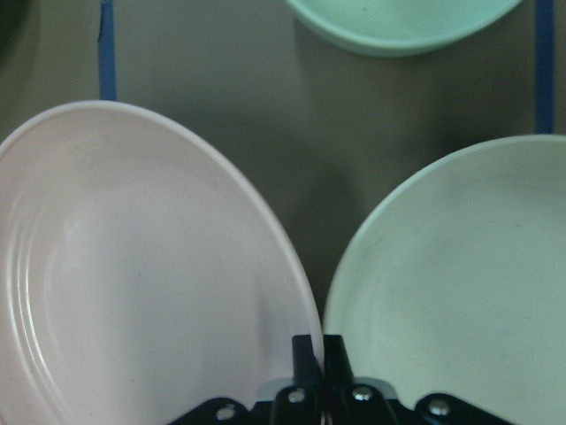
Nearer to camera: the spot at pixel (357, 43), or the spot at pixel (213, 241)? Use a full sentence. Weighing the spot at pixel (357, 43) against the spot at pixel (213, 241) for camera distance, the nearer is the spot at pixel (213, 241).
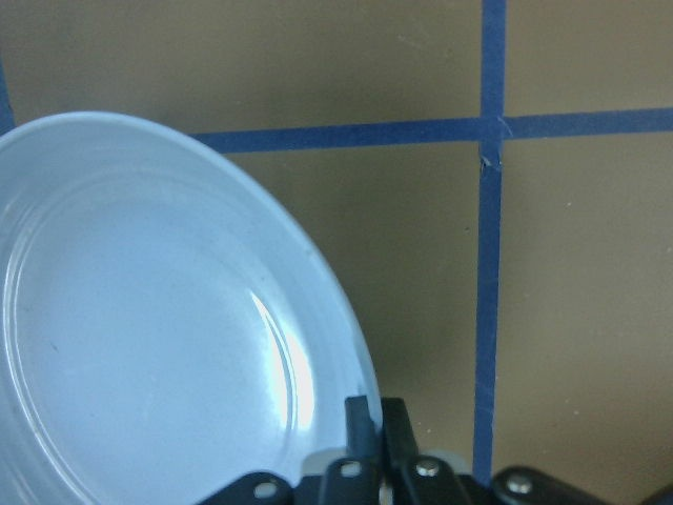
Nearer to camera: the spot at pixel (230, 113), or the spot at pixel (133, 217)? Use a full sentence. Weighing the spot at pixel (230, 113) against the spot at pixel (133, 217) for camera distance, the nearer is the spot at pixel (133, 217).
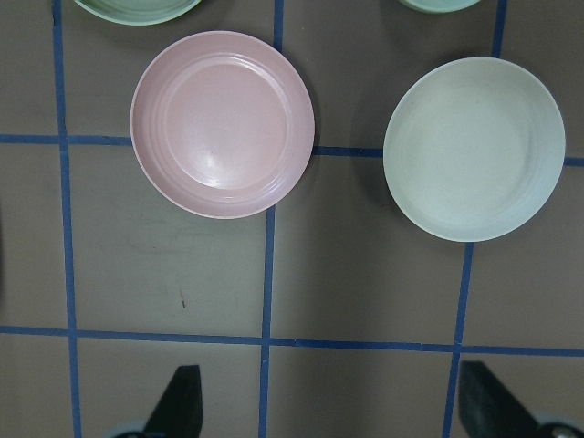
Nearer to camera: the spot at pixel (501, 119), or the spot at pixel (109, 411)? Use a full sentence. Weighing the spot at pixel (501, 119) against the spot at pixel (109, 411) for camera distance, the nearer is the spot at pixel (501, 119).
